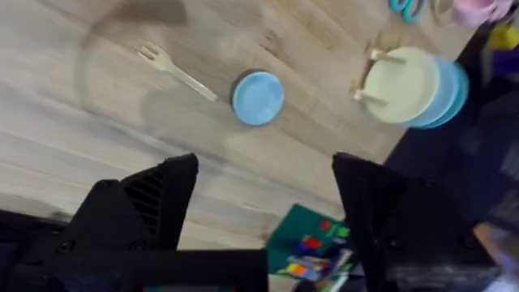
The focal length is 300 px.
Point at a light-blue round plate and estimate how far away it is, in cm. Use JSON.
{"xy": [258, 94], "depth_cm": 43.0}
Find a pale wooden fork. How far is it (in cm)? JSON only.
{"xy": [154, 55], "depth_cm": 35.9}
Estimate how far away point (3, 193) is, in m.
0.350
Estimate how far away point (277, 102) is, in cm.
44.6
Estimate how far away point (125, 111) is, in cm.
37.1
